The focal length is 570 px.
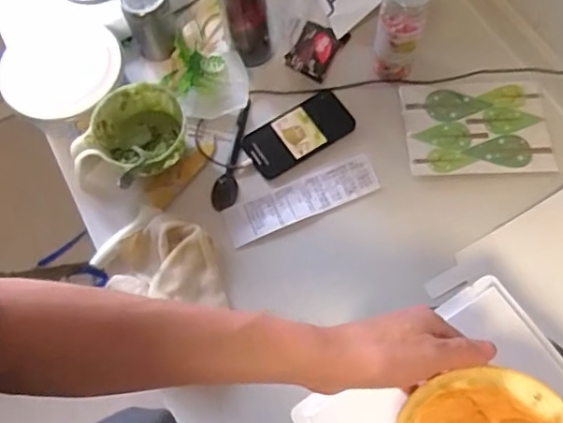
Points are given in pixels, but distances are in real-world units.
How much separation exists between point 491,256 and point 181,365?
45.4cm

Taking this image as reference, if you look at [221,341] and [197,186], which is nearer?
[221,341]

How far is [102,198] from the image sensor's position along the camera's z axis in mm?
754

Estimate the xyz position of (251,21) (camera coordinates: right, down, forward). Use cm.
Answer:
(-4.1, -25.7, 76.6)

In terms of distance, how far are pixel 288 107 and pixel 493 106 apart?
282 mm

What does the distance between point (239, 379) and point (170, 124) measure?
444 mm

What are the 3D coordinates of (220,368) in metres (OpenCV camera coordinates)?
(-0.042, 0.106, 0.384)

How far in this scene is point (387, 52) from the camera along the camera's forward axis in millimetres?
748

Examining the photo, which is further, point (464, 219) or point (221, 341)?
point (464, 219)

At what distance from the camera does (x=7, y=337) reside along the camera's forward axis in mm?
337

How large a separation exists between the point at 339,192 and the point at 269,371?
38.9cm

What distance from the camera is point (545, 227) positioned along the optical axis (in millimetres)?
695

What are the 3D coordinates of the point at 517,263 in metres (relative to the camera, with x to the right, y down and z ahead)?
(0.286, 0.063, 0.685)

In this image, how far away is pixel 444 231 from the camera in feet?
2.328

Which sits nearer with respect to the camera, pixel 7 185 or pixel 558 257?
pixel 558 257

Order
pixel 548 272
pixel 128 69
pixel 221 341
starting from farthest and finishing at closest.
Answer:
1. pixel 128 69
2. pixel 548 272
3. pixel 221 341

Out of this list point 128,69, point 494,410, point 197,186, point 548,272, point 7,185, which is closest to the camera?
point 494,410

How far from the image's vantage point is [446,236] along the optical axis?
2.319ft

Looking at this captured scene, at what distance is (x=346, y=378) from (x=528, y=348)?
23.0cm

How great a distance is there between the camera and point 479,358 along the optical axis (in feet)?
1.404

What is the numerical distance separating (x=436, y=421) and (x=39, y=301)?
0.296 metres

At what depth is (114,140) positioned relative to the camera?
74.0cm

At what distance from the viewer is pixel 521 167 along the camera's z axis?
0.740 m
